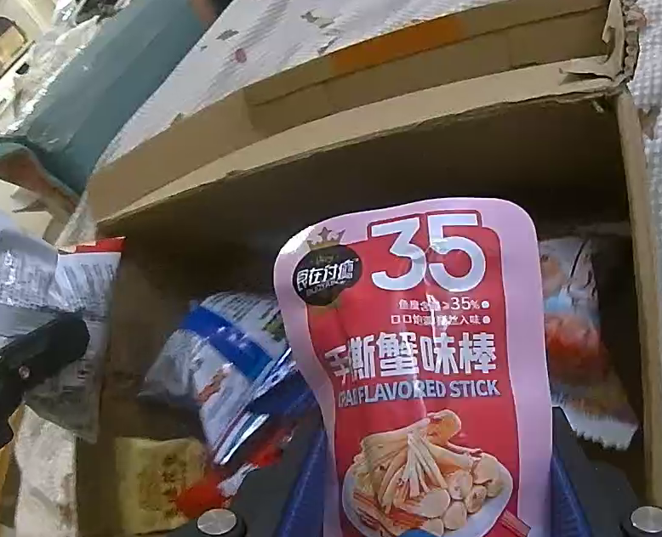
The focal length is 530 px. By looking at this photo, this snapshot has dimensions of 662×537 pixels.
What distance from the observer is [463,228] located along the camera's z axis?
0.353 ft

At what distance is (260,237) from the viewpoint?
0.282 m

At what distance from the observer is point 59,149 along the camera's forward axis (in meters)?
0.518

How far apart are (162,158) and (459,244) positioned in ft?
0.923

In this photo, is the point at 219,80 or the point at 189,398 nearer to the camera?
the point at 189,398

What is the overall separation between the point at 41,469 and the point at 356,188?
17.72 inches

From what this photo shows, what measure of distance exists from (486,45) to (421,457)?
287 mm

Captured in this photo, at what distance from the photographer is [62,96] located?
0.533 meters

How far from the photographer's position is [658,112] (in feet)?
0.944

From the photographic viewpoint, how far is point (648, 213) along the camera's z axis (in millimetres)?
125

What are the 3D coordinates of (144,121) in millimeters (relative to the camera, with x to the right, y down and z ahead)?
(-230, -176, 590)

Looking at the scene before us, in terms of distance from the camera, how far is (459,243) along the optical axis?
0.350ft

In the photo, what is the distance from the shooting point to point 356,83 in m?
0.360

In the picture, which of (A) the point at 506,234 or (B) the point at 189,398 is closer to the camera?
(A) the point at 506,234

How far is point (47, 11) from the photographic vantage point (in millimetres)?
2410

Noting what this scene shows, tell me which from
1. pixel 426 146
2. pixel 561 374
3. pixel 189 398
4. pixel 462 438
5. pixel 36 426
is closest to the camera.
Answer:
pixel 462 438

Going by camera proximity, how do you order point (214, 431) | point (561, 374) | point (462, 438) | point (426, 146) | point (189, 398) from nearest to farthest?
1. point (462, 438)
2. point (561, 374)
3. point (426, 146)
4. point (214, 431)
5. point (189, 398)

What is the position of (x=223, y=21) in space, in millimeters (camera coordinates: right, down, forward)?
(-179, -375, 734)

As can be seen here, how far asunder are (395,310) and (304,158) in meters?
0.110

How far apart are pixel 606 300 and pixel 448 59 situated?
0.711 ft

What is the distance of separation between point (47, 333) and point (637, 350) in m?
0.218

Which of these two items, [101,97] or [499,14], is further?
[101,97]

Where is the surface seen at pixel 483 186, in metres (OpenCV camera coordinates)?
(0.060, -0.033, 0.202)
